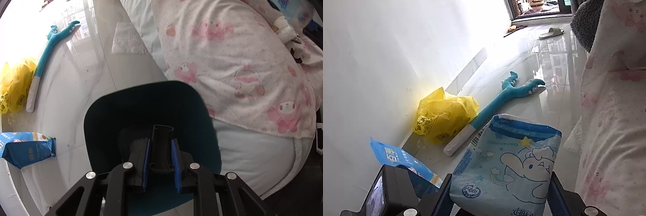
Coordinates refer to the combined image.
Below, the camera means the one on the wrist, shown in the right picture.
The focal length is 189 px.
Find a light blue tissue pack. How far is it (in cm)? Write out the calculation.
Location: (509, 165)
Opposite edges: (460, 160), (550, 182)
Size in pixels = √((550 − 460)² + (182 − 160)²) = 93 px
Actual size ≈ 5.8 cm
Distance from the camera = focal length × actual size ÷ size in pixels = 189 × 5.8 ÷ 93 = 11.8 cm
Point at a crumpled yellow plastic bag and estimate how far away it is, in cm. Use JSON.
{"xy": [442, 119], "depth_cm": 85.2}
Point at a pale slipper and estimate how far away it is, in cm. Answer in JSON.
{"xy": [551, 32], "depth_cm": 150.2}
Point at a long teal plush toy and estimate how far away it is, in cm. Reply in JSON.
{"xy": [501, 100], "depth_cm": 98.8}
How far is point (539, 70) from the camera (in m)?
1.15
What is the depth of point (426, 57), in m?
0.98
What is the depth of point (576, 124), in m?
0.76
